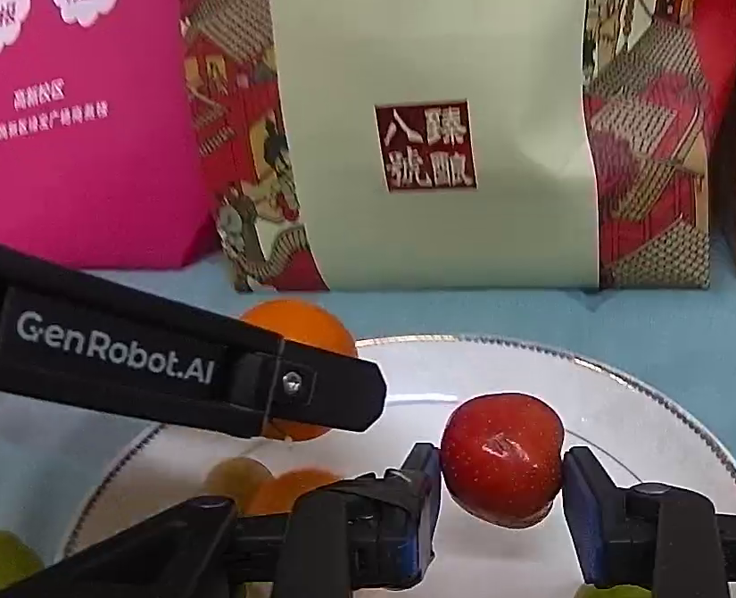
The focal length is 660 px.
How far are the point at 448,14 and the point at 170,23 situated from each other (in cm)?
17.4

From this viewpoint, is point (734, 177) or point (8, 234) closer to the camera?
point (734, 177)

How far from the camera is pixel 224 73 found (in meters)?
0.302

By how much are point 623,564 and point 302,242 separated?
263 mm

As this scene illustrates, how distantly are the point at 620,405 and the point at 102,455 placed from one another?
0.200 metres

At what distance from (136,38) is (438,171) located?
0.669ft

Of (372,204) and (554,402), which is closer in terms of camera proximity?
(554,402)

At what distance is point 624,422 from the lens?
0.205 metres

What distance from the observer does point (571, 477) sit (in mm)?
117

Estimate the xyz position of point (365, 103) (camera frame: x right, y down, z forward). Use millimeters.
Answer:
(-3, -84, 281)

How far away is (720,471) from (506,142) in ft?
0.523

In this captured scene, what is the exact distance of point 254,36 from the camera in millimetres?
286

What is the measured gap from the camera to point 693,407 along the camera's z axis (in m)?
0.229

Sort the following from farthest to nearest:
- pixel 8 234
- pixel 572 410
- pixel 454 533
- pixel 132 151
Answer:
pixel 8 234, pixel 132 151, pixel 572 410, pixel 454 533

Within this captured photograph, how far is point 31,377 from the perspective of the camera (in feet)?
0.282

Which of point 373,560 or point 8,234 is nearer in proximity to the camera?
point 373,560

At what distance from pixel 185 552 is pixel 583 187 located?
0.237m

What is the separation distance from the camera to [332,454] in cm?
23.3

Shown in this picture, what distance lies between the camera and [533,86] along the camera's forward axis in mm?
258

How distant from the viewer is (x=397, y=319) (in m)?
0.316

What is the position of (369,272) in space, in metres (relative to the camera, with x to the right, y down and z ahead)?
(0.001, -0.013, 0.332)

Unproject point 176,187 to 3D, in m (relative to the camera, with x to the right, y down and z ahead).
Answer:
(-0.112, -0.062, 0.368)

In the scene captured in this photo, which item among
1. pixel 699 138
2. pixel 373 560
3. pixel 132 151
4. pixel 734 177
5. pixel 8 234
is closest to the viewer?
pixel 373 560
